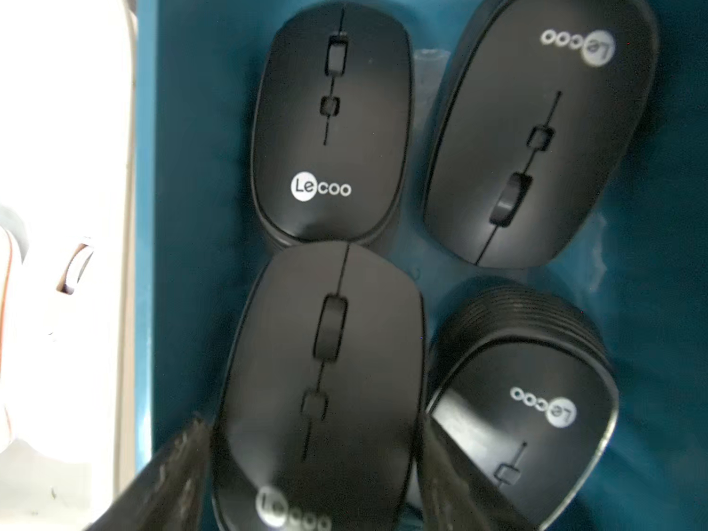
**Question:** Would the gripper have to move left or right to meet the teal bin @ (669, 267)? Tell me briefly.
**Answer:** From what I can see, right.

**Question:** Is it an upward or downward move in the gripper's image to point at the teal bin? Tell me briefly.
**Answer:** Shift up, then it points at the teal bin.

**Question:** Need depth of the teal bin from the camera. Tell me briefly.
**Answer:** Maybe 100mm.

